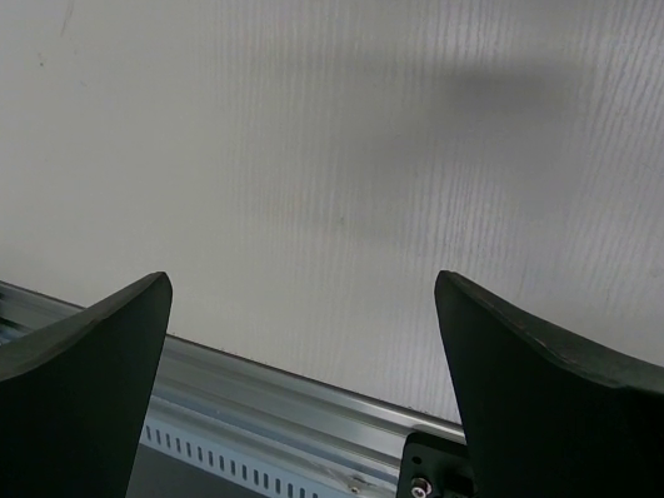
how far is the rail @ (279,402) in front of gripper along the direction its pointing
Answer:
4.8 cm
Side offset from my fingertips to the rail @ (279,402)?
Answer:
left: 1.8 cm
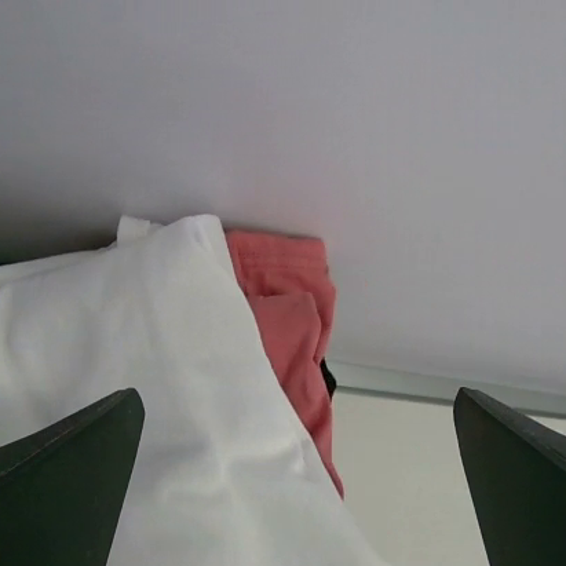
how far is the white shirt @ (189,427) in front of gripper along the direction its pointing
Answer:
2.9 cm
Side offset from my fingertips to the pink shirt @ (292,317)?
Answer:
left: 0.3 cm
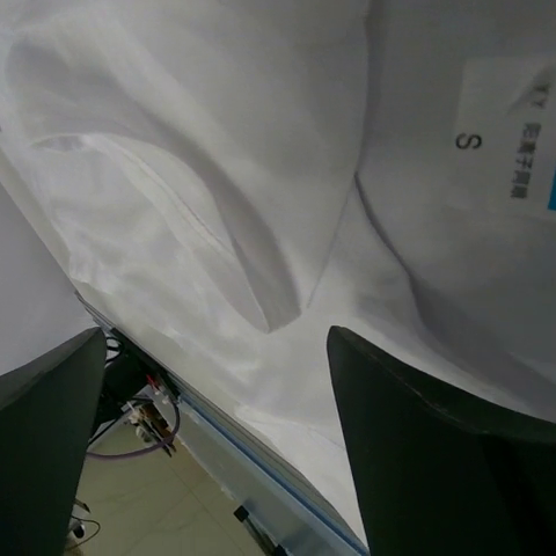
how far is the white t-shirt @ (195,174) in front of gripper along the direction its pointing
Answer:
5.9 cm
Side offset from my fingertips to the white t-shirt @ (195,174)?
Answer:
left: 0.8 cm
